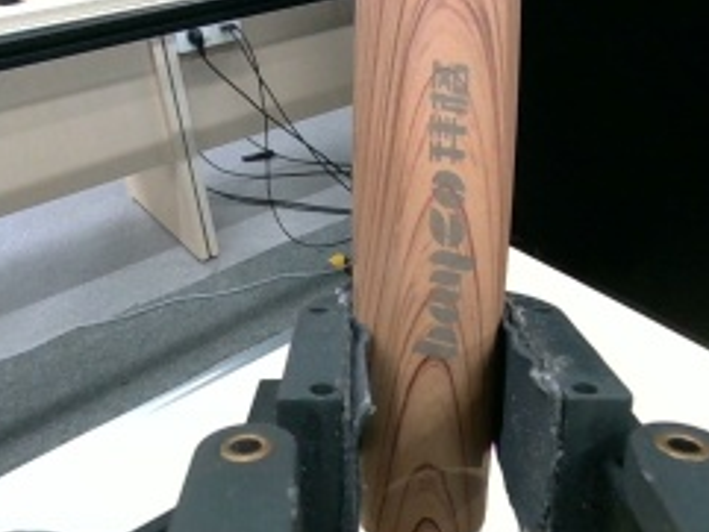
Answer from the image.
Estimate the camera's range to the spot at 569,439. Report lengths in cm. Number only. 7.4
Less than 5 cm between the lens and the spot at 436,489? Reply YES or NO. NO
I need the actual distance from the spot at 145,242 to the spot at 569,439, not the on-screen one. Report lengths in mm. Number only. 1886
